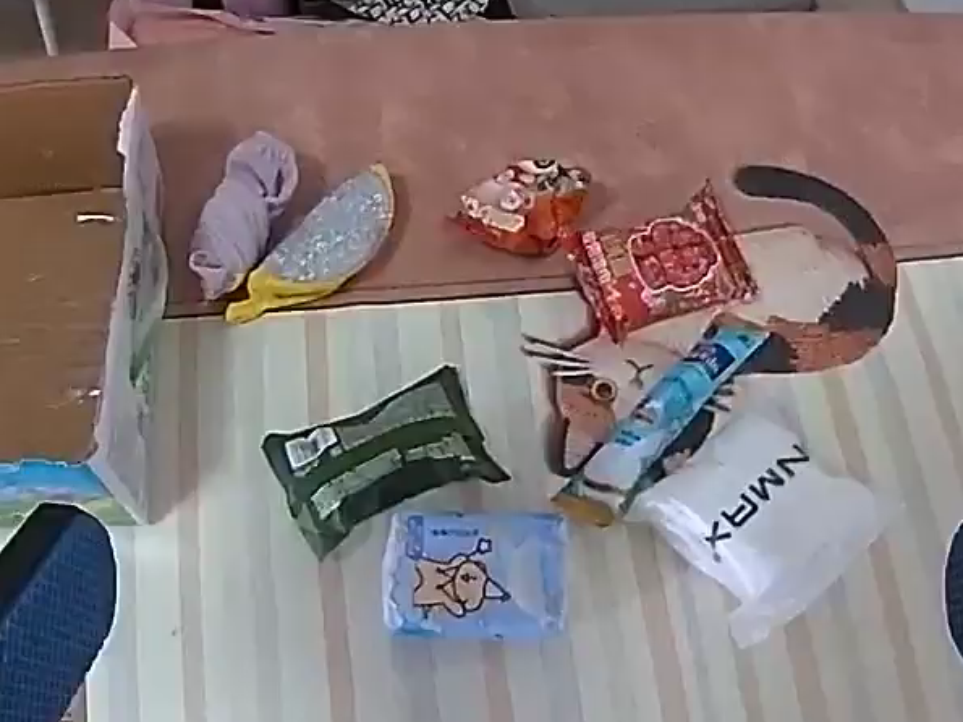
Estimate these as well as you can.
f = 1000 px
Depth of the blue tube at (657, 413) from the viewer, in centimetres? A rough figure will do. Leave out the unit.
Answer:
60
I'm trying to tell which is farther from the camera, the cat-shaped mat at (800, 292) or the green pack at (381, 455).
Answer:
cat-shaped mat
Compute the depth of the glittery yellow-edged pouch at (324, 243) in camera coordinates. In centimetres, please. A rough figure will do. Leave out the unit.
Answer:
64
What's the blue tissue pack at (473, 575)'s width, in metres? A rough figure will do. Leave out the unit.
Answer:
0.10
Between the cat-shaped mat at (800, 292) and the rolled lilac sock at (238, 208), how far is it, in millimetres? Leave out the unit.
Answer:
386
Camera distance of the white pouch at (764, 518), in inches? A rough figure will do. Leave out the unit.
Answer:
23
